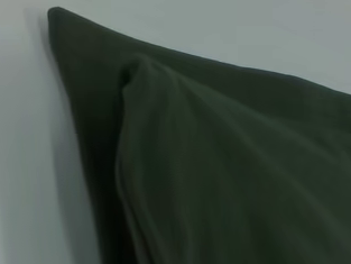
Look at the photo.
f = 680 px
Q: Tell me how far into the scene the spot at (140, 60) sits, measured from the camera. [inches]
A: 12.0 in.
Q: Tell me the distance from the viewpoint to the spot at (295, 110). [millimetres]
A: 357 mm.
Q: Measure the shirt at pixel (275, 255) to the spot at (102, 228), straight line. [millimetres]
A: 74 mm.
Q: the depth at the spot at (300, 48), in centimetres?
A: 39.9 cm.
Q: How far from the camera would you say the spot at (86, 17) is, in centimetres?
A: 31.0 cm.
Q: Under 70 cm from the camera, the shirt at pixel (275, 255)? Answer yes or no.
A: Yes.
